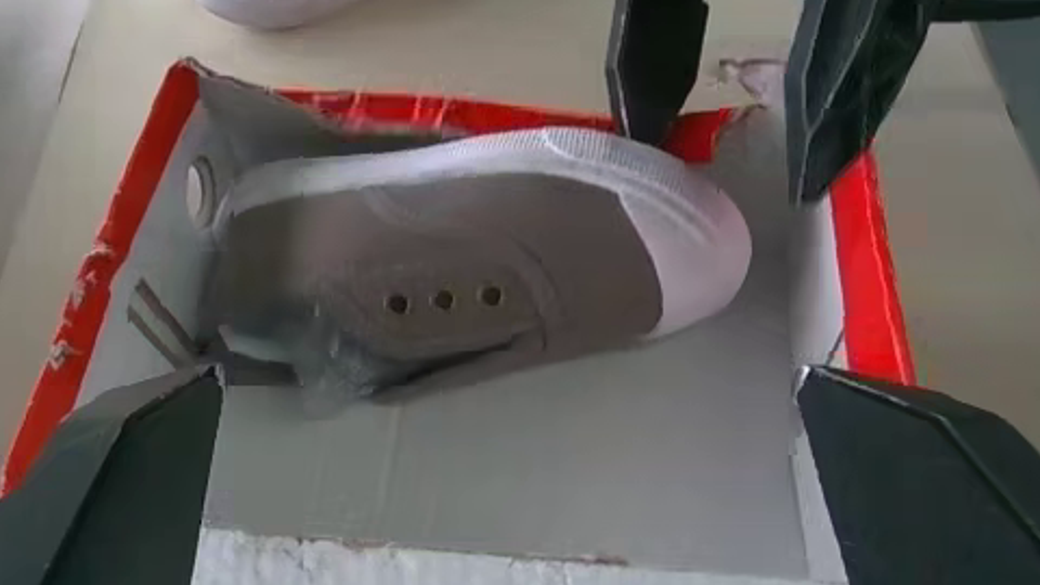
For a two-finger grasp, how wide is the shoe seen at (469,258)? About 7.4cm.
The shoe seen at (469,258), length end to end? About 16.1cm.
